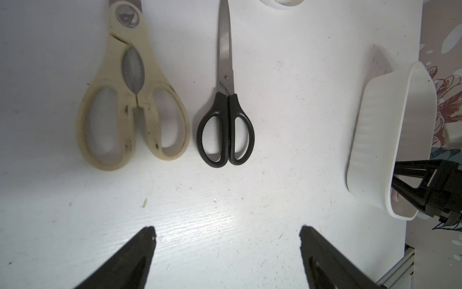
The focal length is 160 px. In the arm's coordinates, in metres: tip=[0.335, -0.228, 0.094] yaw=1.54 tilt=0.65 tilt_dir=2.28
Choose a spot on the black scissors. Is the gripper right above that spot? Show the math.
Black scissors: at (227, 109)
Going straight down, the gripper lands at: (189, 190)
Error right in the picture ≈ 0.037 m
Error up in the picture ≈ 0.077 m
Picture right, in the arm's axes = (cos(yaw), sin(yaw)) = (cos(1.54), sin(1.54)) = (0.031, 1.000)
Picture up, in the arm's axes = (-sin(yaw), cos(yaw)) = (-1.000, 0.031)
Move = error right * picture right + error up * picture up = 0.037 * (0.031, 1.000) + 0.077 * (-1.000, 0.031) = (-0.076, 0.039) m
Goal = tip + move = (0.335, -0.228) + (-0.076, 0.039) = (0.259, -0.189) m
Distance to move = sqrt((-0.076)^2 + 0.039^2) = 0.085 m
Lined up (within 0.02 m)? 0.085 >= 0.02, so no
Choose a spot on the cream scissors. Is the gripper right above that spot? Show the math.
Cream scissors: at (127, 38)
Going straight down, the gripper lands at: (189, 190)
Error right in the picture ≈ -0.051 m
Error up in the picture ≈ 0.123 m
Picture right, in the arm's axes = (cos(yaw), sin(yaw)) = (cos(1.54), sin(1.54)) = (0.031, 1.000)
Picture up, in the arm's axes = (-sin(yaw), cos(yaw)) = (-1.000, 0.031)
Move = error right * picture right + error up * picture up = -0.051 * (0.031, 1.000) + 0.123 * (-1.000, 0.031) = (-0.125, -0.047) m
Goal = tip + move = (0.335, -0.228) + (-0.125, -0.047) = (0.210, -0.275) m
Distance to move = sqrt((-0.125)^2 + (-0.047)^2) = 0.134 m
Lined up (within 0.02 m)? 0.134 >= 0.02, so no
